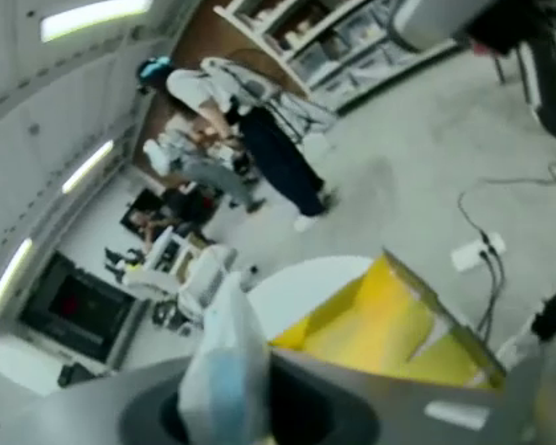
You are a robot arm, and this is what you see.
[request] Which is closest to the camera between the spot at [328, 321] and the spot at [242, 191]?
[reply] The spot at [328, 321].
[request] Out of the spot at [327, 346] and the spot at [134, 99], which one is the farther away?
[reply] The spot at [134, 99].
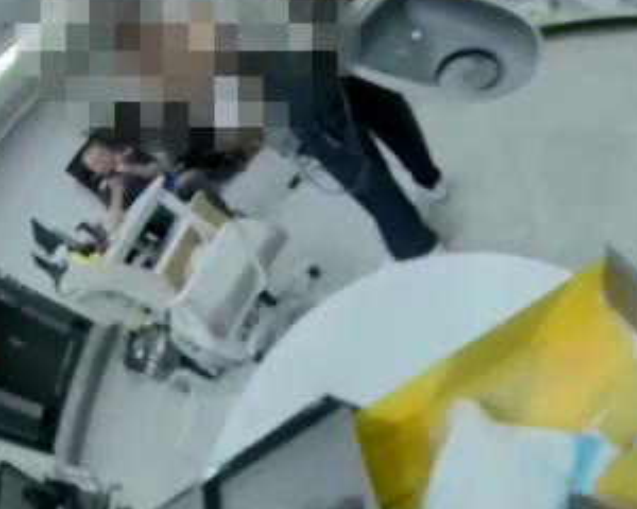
[request] Which is closest to the camera between the spot at [408, 467] and the spot at [491, 306]?
[reply] The spot at [408, 467].
[request] Out of the spot at [525, 149] and the spot at [591, 414], which one is the farther away?
[reply] The spot at [525, 149].
